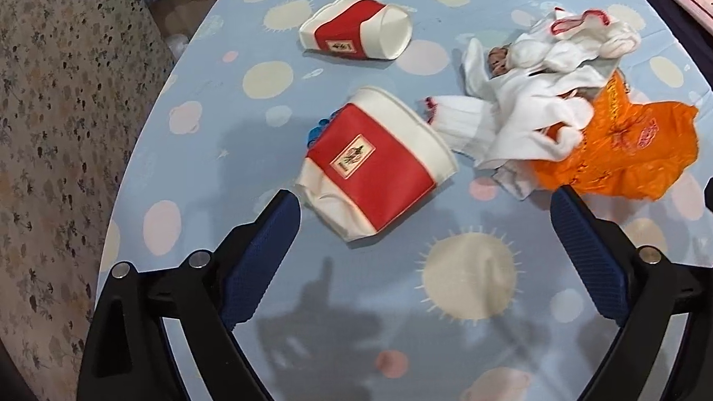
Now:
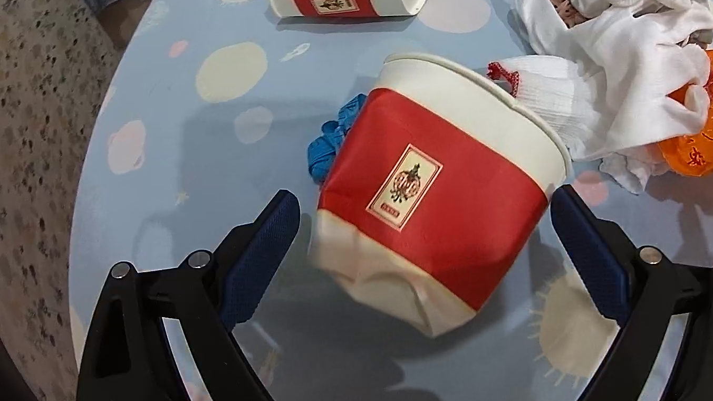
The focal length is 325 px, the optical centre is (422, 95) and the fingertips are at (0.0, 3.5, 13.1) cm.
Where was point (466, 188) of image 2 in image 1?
[386, 164]
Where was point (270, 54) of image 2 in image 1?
[296, 72]
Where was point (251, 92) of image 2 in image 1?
[280, 95]
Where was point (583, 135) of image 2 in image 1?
[483, 152]
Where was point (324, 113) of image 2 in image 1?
[321, 114]
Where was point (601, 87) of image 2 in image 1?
[498, 121]
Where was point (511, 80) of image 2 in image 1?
[435, 110]
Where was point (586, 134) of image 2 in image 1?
[485, 152]
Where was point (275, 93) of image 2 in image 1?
[295, 98]
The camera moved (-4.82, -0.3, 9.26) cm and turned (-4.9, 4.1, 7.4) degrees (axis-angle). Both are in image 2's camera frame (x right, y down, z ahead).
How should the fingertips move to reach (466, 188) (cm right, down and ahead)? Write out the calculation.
Match in image 1: (386, 164)
Lens distortion: small
Without the rotation = (386, 164) rotated by (4.9, -4.1, -7.4) degrees = (370, 141)
Disparity in x = 370 - 466 = -96 px
Pixels from centre = 370 - 422 = -52 px
Depth = (focal length × move right - pixels from centre × move ahead) / disparity = (325 × (-4.82) - (-52) × 9.26) / (-96) = (-1566.5 - (-481.52)) / (-96) = -1084.98 / (-96) = 11.3 cm
Right of the camera = (x - centre x) × depth / focal length = (466 - 422) × 11.3 / 325 = 1.5 cm
Down from the camera = (y - centre y) × depth / focal length = (188 - 95) × 11.3 / 325 = 3.2 cm
Offset = (right, down, depth) - fingertips = (1.5, 3.2, 11.3) - (0.0, 3.5, 13.1) = (1.5, -0.3, -1.8) cm
Between the fingers? yes
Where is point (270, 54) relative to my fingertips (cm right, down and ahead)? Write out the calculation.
Match in image 1: (296, 72)
Lens distortion: small
Without the rotation = (296, 72) rotated by (4.9, -4.1, -7.4) degrees = (264, 61)
Disparity in y = 61 - 54 = 7 px, too small to triangulate
Depth by eye ≈ 19.0 cm
Right of the camera ≈ -9.7 cm
Down from the camera ≈ -2.6 cm
Offset = (right, down, depth) - fingertips = (-9.7, -2.6, 19.0) - (0.0, 3.5, 13.1) = (-9.7, -6.1, 5.9) cm
Between the fingers? no
